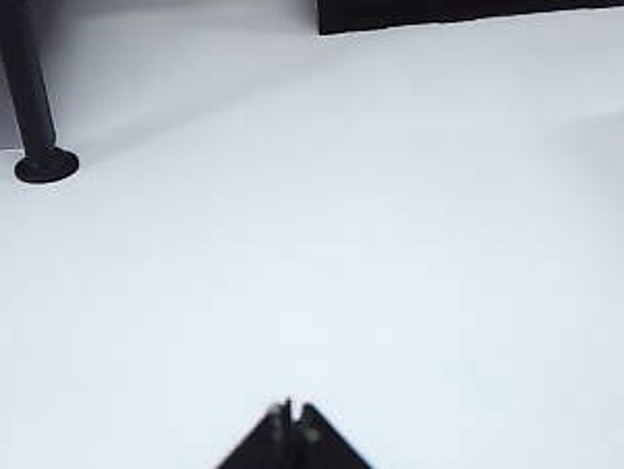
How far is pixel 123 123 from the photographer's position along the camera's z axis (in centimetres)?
46.8

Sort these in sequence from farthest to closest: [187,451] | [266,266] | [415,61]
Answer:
[415,61] > [266,266] > [187,451]

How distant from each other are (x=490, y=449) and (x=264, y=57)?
1.039 ft

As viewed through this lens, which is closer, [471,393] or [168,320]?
[471,393]

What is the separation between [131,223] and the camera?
385 millimetres

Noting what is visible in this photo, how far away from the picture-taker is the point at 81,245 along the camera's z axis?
373 mm

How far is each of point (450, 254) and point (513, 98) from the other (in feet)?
0.47

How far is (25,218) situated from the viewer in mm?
392

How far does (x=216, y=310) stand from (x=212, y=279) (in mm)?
20

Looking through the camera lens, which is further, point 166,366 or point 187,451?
point 166,366

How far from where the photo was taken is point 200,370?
30.6 centimetres

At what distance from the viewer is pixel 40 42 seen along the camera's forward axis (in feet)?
1.87

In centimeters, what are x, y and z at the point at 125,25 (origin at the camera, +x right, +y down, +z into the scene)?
(-11.7, -13.0, 58.9)

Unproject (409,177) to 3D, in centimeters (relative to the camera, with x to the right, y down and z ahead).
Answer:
(4.2, -2.5, 40.8)

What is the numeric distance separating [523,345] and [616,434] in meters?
0.05

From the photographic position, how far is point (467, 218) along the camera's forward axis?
377mm

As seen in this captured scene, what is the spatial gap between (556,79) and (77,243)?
260 millimetres

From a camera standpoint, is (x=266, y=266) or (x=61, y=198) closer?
(x=266, y=266)

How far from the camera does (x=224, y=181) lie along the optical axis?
16.26 inches

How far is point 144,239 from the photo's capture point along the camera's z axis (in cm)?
37.4

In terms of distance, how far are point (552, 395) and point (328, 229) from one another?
0.396 ft

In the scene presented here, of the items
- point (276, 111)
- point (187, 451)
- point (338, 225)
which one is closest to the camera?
point (187, 451)

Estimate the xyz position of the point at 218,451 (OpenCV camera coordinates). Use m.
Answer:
(-0.027, 0.064, 0.276)
